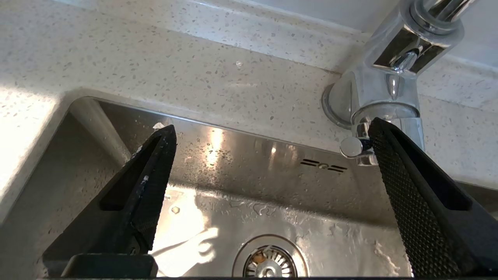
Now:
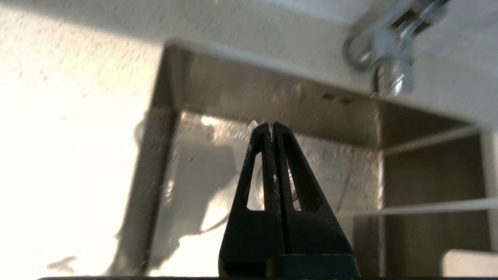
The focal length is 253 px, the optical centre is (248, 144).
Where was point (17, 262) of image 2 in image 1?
out of view
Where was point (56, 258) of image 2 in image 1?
out of view
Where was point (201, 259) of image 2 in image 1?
out of view
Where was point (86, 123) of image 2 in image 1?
out of view
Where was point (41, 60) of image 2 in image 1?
out of view
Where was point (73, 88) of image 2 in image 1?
out of view
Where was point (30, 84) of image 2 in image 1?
out of view
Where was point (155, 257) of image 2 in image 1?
out of view
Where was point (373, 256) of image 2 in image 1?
out of view
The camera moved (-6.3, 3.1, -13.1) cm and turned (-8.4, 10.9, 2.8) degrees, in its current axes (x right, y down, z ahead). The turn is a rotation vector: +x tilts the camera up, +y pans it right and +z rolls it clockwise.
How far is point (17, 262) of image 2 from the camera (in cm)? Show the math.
Same point in image 1: out of view, so can't triangulate
Depth ≈ 19.8 cm
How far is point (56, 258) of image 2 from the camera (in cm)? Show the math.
Same point in image 1: out of view, so can't triangulate
Depth ≈ 20.6 cm
